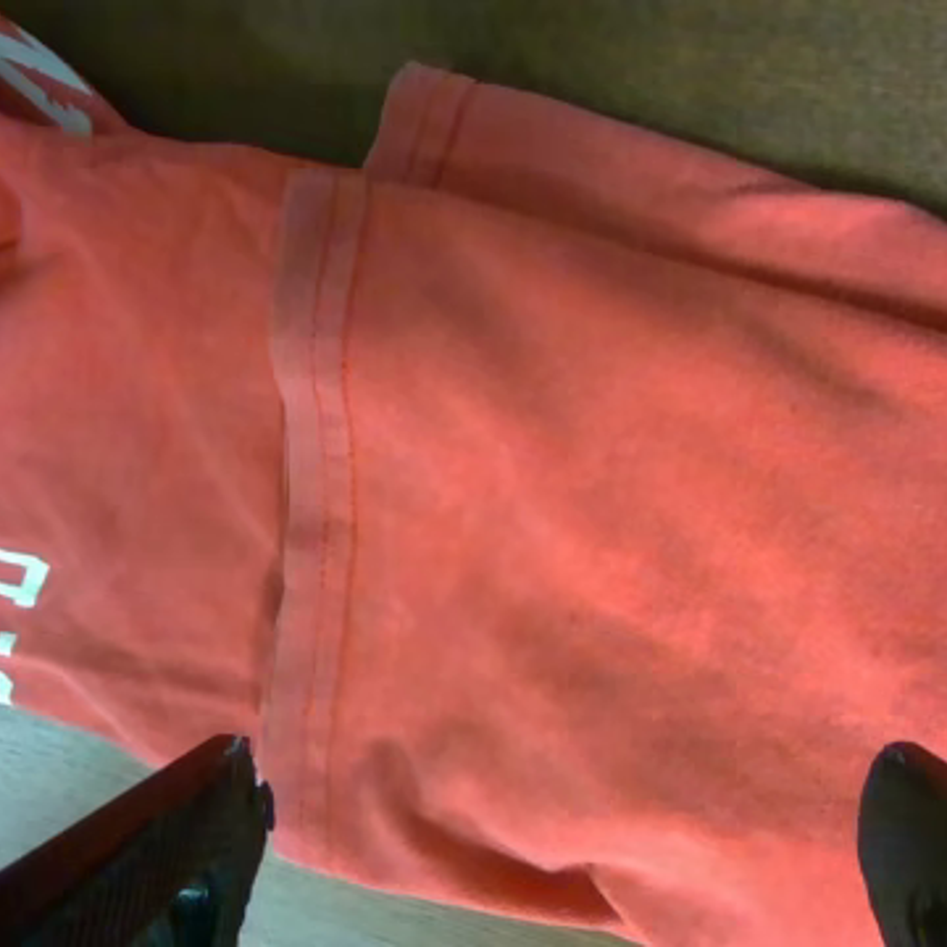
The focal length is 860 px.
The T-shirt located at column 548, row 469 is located 94 mm from the end effector's fingertips.
